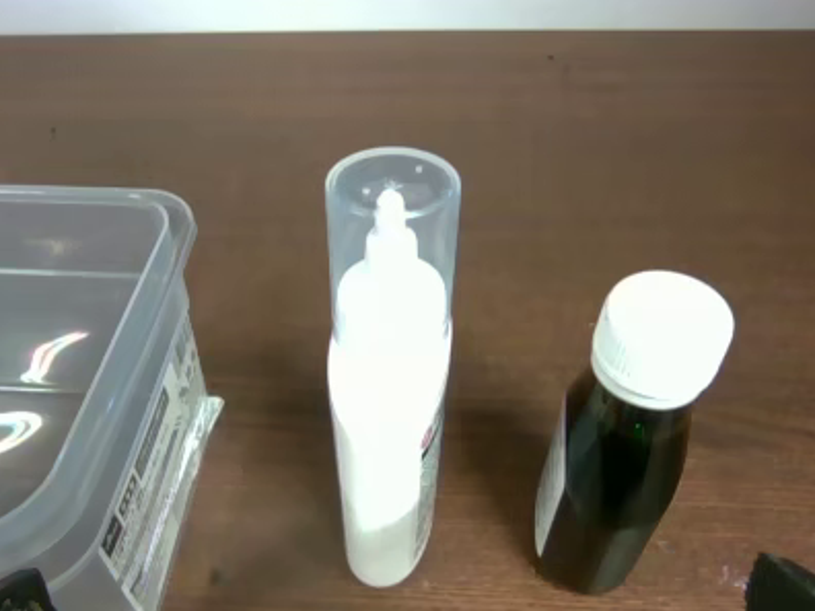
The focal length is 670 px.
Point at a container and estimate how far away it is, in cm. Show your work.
Pixel: (390, 186)
Endpoints: (328, 367), (447, 367)
Span in pixels = 447 - 328 = 119 px
Real span ≈ 2.9 cm
Distance from the camera = focal length · real span / span in pixels = 670 · 2.9 / 119 = 16.3 cm
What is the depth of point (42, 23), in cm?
57.5
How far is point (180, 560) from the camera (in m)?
0.24
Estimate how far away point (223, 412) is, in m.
0.28
